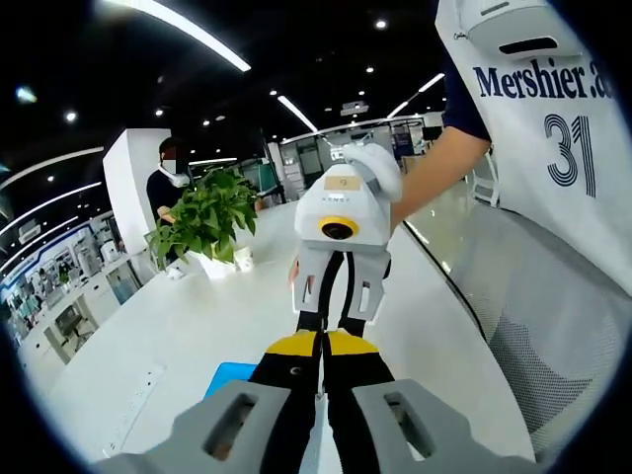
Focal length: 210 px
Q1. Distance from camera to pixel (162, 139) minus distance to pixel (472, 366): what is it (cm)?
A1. 224.8 cm behind.

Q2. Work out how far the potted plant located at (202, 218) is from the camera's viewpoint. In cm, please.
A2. Estimated at 50.8 cm.

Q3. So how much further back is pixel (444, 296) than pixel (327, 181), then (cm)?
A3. That's about 17.0 cm.

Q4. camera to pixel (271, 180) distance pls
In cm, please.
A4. Approximately 178.3 cm.

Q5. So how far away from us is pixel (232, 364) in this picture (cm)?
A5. Close to 23.0 cm.

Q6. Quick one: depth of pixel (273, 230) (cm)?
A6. 106.3 cm from the camera.

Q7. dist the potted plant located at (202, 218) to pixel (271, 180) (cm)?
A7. Close to 136.3 cm.

